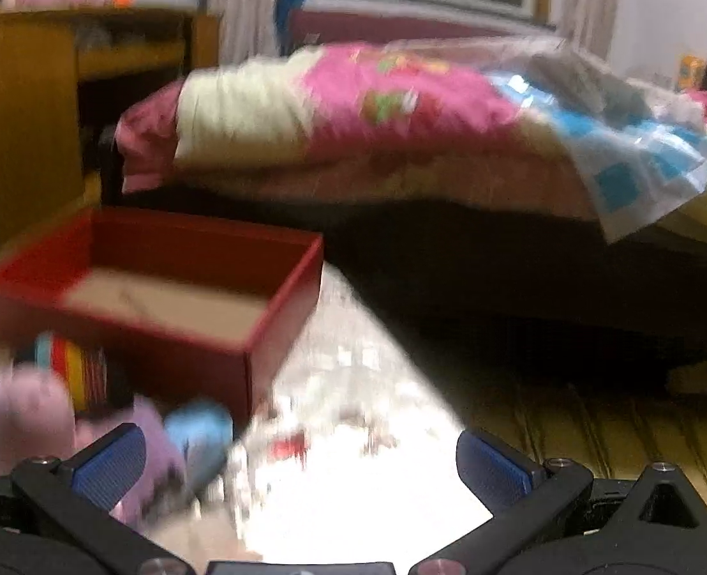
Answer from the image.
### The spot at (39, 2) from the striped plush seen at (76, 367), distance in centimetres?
138.8 cm

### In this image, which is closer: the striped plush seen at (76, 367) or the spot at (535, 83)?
the striped plush seen at (76, 367)

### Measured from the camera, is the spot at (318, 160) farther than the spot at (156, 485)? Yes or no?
yes

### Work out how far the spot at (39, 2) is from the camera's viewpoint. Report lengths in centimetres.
101.2 cm

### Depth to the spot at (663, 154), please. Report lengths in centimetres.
54.6 cm

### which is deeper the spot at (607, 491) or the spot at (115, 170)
the spot at (115, 170)

